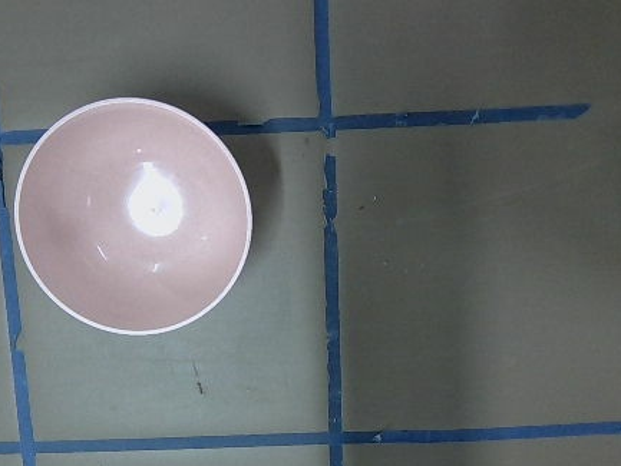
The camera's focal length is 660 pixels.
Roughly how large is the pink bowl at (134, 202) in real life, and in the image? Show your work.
Actual size ≈ 14.8 cm
Edge pixels: (15, 216), (251, 216)
Size in the image = 251 - 15 = 236 px
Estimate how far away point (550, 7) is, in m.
0.453
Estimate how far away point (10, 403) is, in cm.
51.4
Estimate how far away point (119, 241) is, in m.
0.479
